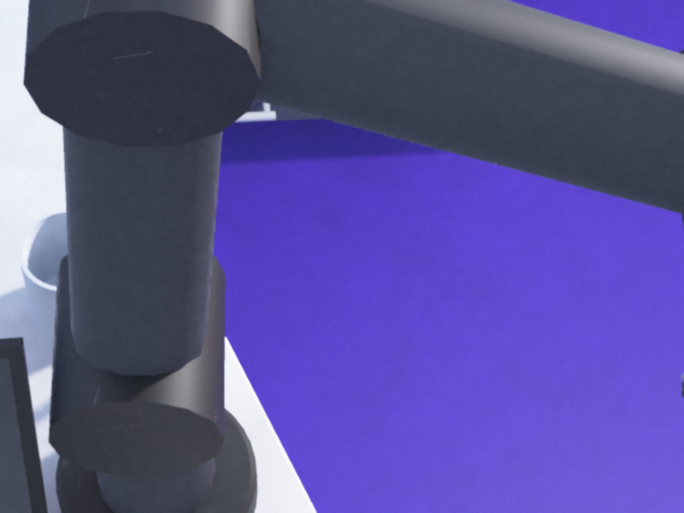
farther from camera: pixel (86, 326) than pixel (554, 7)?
no
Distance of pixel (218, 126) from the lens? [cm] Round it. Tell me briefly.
Looks like 91 centimetres.
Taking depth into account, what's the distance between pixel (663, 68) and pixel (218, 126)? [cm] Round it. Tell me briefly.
Approximately 23 centimetres.
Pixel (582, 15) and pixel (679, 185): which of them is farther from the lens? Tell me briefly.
The more distant is pixel (582, 15).
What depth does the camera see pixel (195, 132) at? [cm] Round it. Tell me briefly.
Around 91 centimetres.
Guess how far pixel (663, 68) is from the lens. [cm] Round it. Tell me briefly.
That's 99 centimetres.
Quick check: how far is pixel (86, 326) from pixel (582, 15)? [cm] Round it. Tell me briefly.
roughly 174 centimetres
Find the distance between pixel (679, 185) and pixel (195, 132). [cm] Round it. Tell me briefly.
Somewhere around 25 centimetres.
